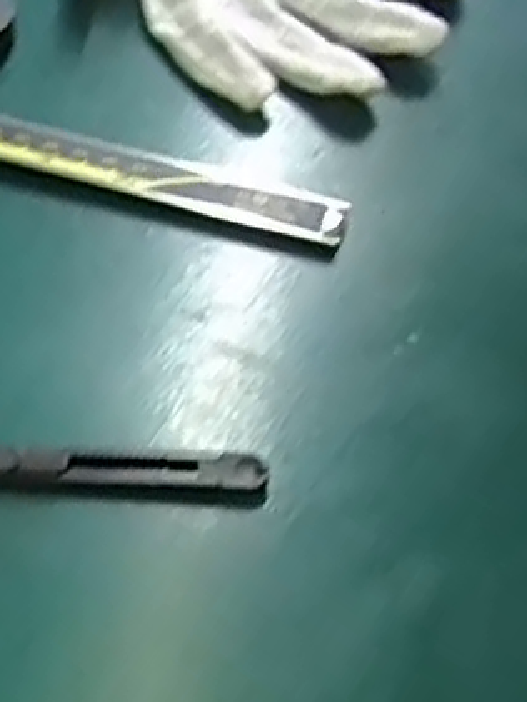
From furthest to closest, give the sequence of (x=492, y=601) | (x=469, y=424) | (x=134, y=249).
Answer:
(x=134, y=249)
(x=469, y=424)
(x=492, y=601)

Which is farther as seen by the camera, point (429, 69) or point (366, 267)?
point (429, 69)

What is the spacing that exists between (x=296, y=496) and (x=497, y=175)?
0.460ft

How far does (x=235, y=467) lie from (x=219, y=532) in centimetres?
1.9

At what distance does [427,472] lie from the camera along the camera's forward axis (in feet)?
1.05

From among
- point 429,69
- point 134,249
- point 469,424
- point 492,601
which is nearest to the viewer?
point 492,601

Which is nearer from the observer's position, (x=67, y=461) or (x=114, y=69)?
(x=67, y=461)

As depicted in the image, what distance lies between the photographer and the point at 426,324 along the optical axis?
1.136 feet

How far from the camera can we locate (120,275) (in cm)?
36.3

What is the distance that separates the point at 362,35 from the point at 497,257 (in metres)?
0.09

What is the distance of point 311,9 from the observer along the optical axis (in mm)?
406

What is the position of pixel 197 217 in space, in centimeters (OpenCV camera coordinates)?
(-2.1, -4.1, 36.4)

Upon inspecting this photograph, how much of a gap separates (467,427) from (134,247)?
0.383 ft

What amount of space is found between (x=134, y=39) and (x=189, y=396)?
138 millimetres

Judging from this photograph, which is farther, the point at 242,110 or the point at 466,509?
the point at 242,110

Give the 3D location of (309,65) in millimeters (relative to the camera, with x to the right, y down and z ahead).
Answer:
(14, -92, 392)

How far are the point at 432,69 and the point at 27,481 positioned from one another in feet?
0.67

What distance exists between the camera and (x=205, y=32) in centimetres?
39.4

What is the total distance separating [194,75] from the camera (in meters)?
0.40

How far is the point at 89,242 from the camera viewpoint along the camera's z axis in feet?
1.19

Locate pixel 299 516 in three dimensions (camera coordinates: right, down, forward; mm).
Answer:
(10, 44, 309)

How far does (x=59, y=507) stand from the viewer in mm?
308

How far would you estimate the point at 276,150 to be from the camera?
1.286ft
